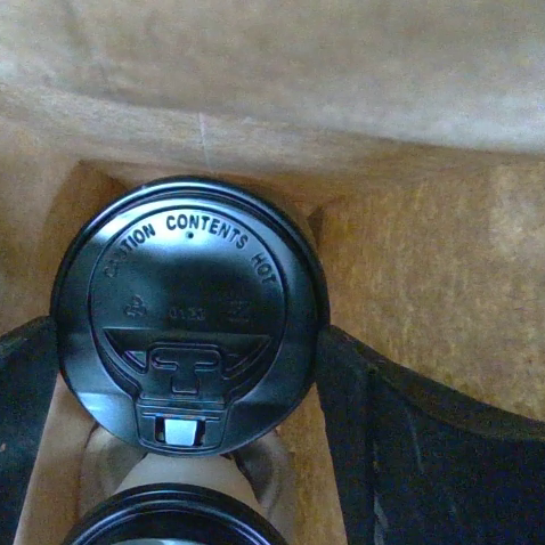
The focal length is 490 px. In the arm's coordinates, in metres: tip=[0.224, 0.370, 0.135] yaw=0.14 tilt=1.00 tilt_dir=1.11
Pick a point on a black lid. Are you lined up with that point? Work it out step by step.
Black lid: at (189, 308)
Going straight down, the gripper lands at: (184, 330)
Error right in the image ≈ -0.005 m
Error up in the image ≈ 0.009 m
Image right, in the arm's axes = (cos(yaw), sin(yaw)) = (cos(0.14), sin(0.14)) = (0.990, 0.140)
Image up, in the arm's axes = (-sin(yaw), cos(yaw)) = (-0.140, 0.990)
Move = error right · image right + error up · image up = -0.005 · (0.990, 0.140) + 0.009 · (-0.140, 0.990) = (-0.006, 0.008) m
Target = tip + move = (0.224, 0.370) + (-0.006, 0.008) = (0.218, 0.378) m
Length of the move = √((-0.006)² + 0.008²) = 0.010 m
Lined up (within 0.02 m)? 0.010 < 0.02, so yes
